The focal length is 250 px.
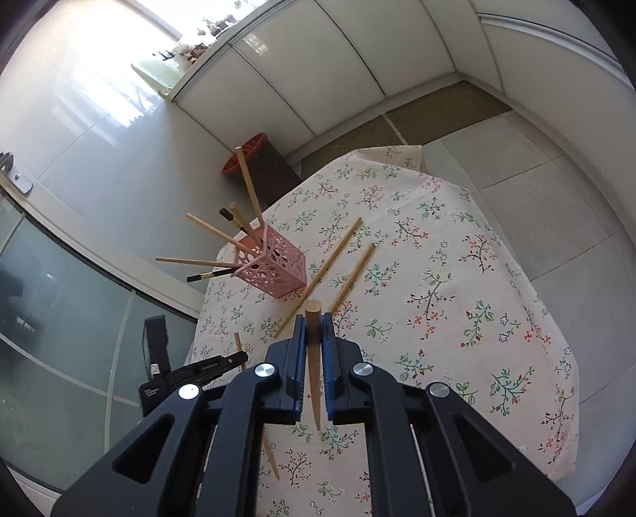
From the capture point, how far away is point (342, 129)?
1094mm

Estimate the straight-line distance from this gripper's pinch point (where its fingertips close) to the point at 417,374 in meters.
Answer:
0.172

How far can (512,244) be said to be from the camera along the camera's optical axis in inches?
17.19

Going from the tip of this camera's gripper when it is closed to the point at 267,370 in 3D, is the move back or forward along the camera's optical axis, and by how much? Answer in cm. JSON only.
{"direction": "back", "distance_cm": 5.4}

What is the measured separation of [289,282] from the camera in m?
0.394

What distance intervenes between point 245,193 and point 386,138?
71.4cm

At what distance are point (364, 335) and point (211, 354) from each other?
0.346 m

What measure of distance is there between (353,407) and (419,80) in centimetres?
127.2

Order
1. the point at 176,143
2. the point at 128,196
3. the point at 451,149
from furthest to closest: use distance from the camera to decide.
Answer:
1. the point at 176,143
2. the point at 451,149
3. the point at 128,196

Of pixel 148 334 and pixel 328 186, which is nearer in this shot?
pixel 148 334

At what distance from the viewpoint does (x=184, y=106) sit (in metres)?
0.904

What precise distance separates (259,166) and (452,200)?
837 mm

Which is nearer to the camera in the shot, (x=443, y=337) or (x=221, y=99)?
(x=443, y=337)

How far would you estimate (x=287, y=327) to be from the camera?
1.235 feet

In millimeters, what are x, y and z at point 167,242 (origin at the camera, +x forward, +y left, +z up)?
(712, 487, 70)

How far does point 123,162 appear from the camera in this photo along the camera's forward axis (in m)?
0.609

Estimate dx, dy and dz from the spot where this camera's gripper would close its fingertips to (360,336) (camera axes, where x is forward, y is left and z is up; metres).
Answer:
(0.167, -0.057, -0.055)

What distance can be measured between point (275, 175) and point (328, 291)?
2.632ft

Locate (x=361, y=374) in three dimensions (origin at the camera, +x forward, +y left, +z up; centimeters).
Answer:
(7.1, -1.5, -3.5)

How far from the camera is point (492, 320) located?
20.4cm

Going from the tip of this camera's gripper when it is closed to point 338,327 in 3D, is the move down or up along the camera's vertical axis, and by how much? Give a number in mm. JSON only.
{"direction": "down", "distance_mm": 51}

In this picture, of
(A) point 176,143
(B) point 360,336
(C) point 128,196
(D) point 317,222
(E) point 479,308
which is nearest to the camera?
(E) point 479,308

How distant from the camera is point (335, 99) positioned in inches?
37.30

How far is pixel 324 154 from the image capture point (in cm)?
113.0

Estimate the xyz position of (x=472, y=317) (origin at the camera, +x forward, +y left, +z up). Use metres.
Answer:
(0.221, -0.171, -0.059)

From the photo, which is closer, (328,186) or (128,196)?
(328,186)

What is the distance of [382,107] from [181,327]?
4.008ft
